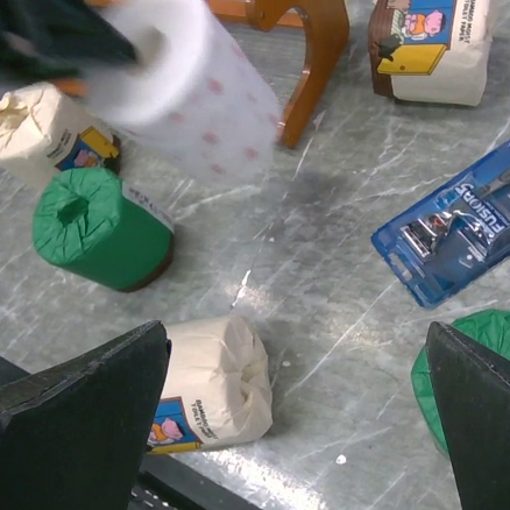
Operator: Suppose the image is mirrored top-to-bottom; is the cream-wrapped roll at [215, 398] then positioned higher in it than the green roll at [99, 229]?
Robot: Yes.
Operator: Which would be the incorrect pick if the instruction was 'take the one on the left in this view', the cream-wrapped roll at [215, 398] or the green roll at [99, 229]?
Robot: The cream-wrapped roll.
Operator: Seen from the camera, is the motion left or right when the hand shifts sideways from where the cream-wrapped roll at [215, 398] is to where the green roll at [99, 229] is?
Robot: Left.
